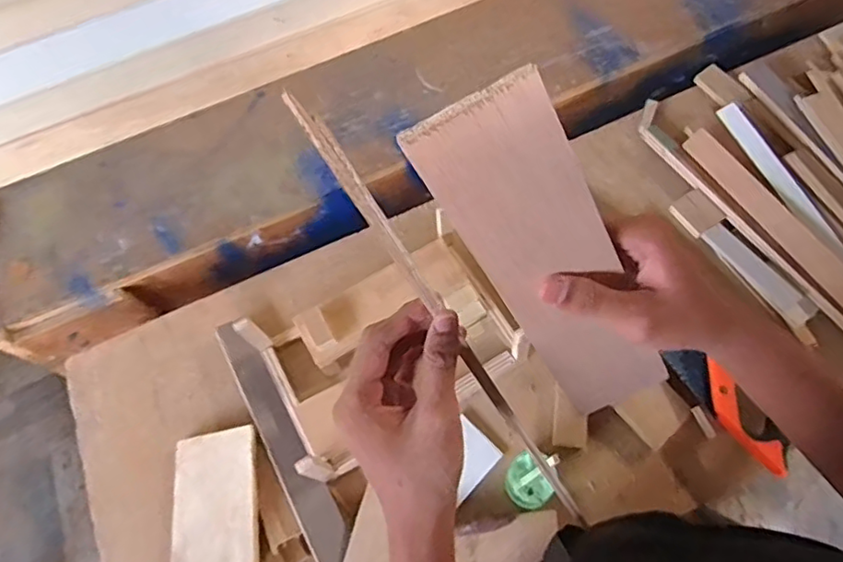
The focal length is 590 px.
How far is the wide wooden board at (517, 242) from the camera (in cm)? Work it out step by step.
Endpoints: (464, 97), (617, 404)
Real size ≈ 20.2 cm
Size in the image = √((617 − 464)² + (404 − 97)²) = 343 px
Depth = focal length × real size ÷ size in the image = 590 × 20.2 ÷ 343 = 34.7 cm
